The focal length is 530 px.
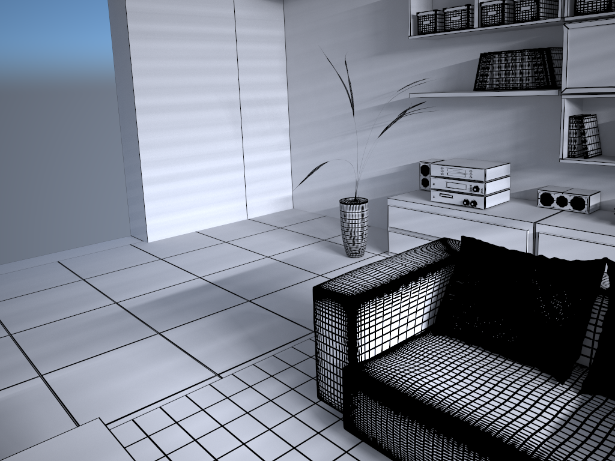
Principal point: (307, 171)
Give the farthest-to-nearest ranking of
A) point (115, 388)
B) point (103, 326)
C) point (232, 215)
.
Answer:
1. point (232, 215)
2. point (103, 326)
3. point (115, 388)

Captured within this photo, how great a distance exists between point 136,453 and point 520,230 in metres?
2.38

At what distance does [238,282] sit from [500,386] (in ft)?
7.17

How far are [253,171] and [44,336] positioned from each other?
9.01ft

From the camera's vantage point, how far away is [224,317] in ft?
10.1

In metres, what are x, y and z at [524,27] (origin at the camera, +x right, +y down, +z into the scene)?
(1.42, -0.94, 3.46)

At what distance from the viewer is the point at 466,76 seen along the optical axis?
13.0 feet

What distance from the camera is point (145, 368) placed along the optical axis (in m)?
2.54

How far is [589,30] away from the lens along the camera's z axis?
3.00 meters

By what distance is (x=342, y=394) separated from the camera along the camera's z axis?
6.51ft

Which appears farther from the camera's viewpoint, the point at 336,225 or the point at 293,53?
the point at 293,53

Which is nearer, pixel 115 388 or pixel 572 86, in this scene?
pixel 115 388

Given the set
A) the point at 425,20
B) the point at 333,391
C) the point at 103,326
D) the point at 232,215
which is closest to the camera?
the point at 333,391

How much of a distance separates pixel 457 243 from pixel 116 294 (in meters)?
2.27

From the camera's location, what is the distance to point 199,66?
484cm

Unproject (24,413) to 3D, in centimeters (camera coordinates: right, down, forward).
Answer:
(-118, 102, 222)

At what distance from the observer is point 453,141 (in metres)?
4.13

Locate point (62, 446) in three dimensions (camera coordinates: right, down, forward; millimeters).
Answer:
(-649, 731, 1404)

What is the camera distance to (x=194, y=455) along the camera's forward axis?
1.92m

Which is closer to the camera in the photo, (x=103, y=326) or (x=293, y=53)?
(x=103, y=326)

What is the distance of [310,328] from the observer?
2.89 metres

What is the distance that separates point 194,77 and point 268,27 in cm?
100

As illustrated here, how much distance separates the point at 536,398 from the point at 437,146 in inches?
108
